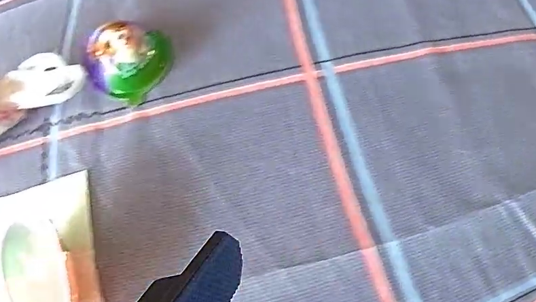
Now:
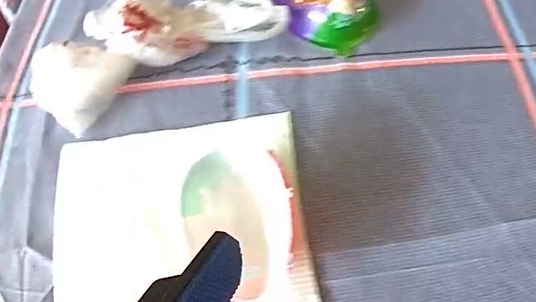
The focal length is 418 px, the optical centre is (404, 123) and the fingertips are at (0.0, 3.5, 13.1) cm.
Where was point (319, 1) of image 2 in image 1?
[107, 54]
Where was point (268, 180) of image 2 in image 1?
[53, 244]
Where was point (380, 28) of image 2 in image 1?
[172, 68]
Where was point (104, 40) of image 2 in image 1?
out of view
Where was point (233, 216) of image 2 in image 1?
[45, 276]
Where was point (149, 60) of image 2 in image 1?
out of view
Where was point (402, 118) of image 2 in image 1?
[184, 163]
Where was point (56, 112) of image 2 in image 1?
out of view
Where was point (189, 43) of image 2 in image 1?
[8, 114]
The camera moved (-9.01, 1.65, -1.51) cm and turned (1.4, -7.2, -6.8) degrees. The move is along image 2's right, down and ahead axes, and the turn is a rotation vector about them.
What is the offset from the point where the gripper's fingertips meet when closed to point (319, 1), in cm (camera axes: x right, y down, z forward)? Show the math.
Same point in image 1: (107, 54)
Lens distortion: too large to triangulate
Depth ≈ 22.8 cm
Right of the camera ≈ -4.8 cm
Down from the camera ≈ -7.0 cm
From the fingertips = (right, down, depth) - fingertips = (-4.8, -7.0, 22.8) - (0.0, 3.5, 13.1) = (-4.8, -10.5, 9.7) cm
Between the fingers? no
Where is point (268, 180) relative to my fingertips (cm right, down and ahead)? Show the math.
Same point in image 1: (53, 244)
Lens distortion: too large to triangulate
Depth ≈ 17.0 cm
Right of the camera ≈ -5.8 cm
Down from the camera ≈ 2.4 cm
From the fingertips = (right, down, depth) - fingertips = (-5.8, 2.4, 17.0) - (0.0, 3.5, 13.1) = (-5.8, -1.1, 3.9) cm
Between the fingers? no
